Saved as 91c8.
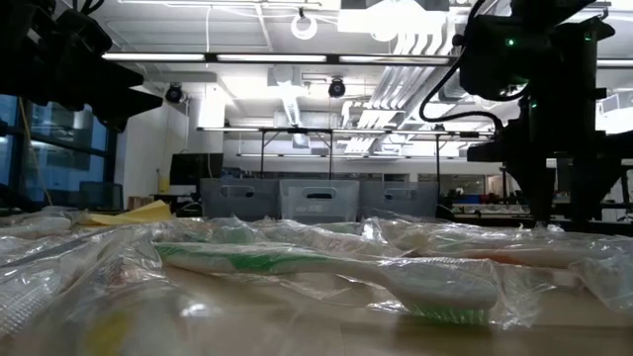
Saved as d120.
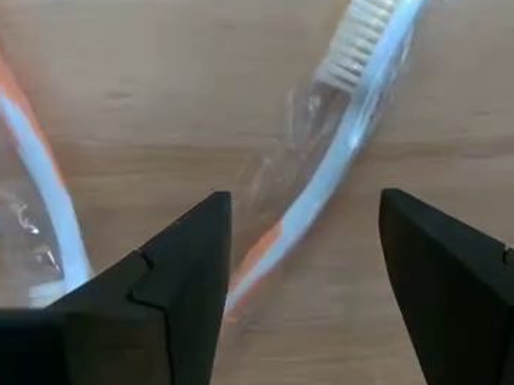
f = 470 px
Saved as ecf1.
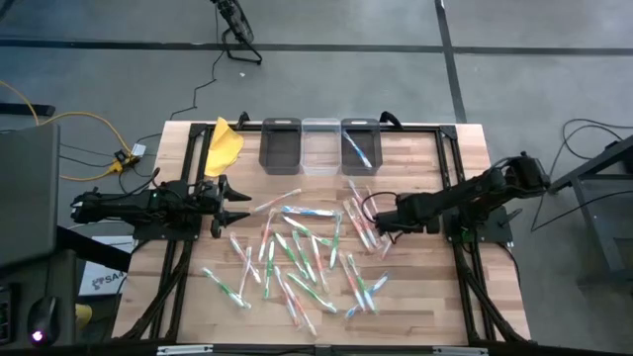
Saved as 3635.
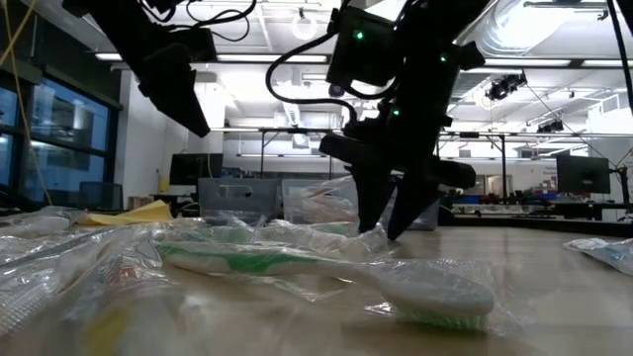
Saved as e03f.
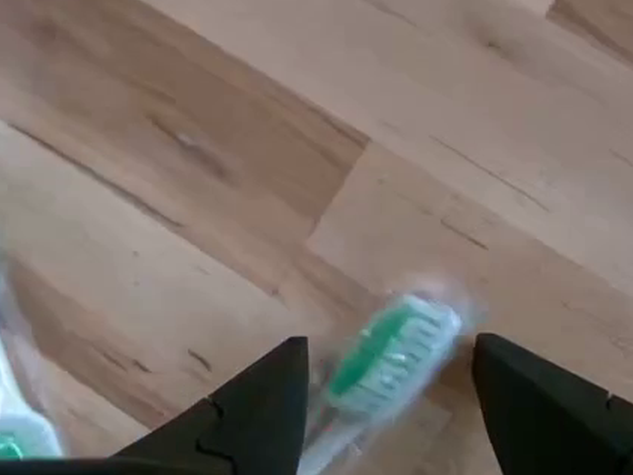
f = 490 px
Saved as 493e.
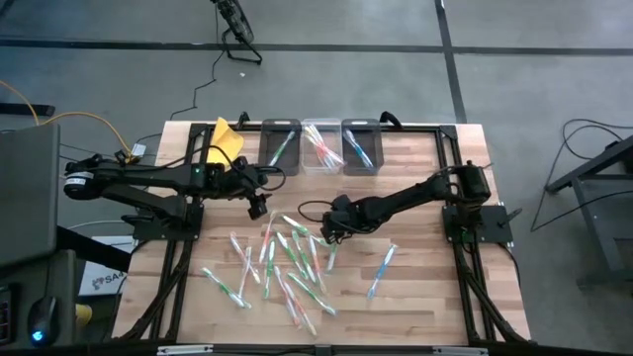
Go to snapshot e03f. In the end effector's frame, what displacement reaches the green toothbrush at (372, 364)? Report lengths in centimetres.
left 0.6, down 0.1, back 0.4
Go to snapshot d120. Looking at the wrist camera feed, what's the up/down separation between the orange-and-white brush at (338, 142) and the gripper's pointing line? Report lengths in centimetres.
up 0.8
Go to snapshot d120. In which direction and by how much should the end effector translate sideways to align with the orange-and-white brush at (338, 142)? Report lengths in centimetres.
right 0.8
